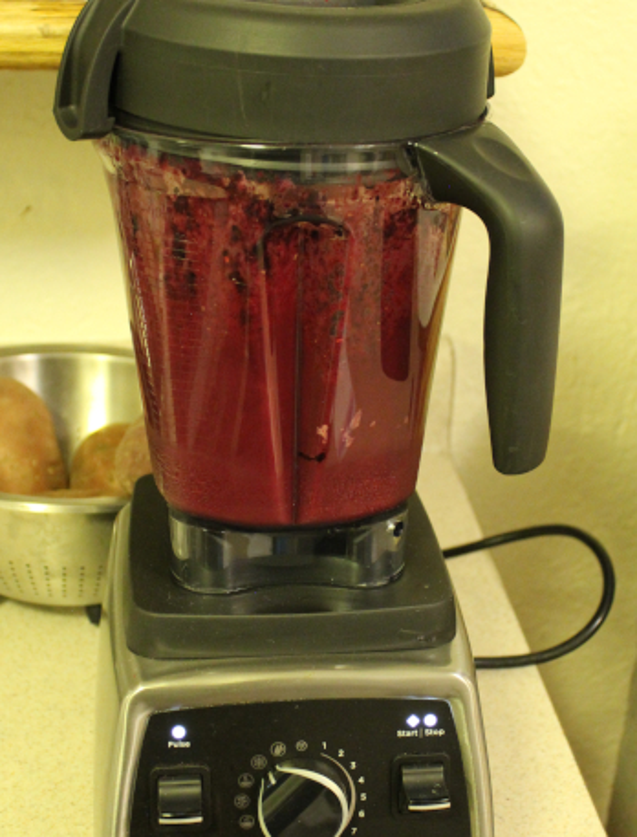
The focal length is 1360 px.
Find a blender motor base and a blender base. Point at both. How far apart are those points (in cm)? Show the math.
Blender motor base: at (280, 605), depth ~ 71.6 cm
Blender base: at (282, 733), depth ~ 69.6 cm
Difference across the image ~ 6.3 cm
Depth difference = 71.6 - 69.6 = 2.0 cm
Total distance = sqrt(difference across the image**2 + depth difference**2) = sqrt(6.3**2 + 2.0**2) = 6.6 cm
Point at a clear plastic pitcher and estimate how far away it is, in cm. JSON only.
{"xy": [280, 321], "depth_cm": 66.2}
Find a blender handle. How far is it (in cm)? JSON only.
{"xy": [509, 281], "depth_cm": 62.9}
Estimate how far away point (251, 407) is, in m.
0.684
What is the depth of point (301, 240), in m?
0.645
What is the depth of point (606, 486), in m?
1.176
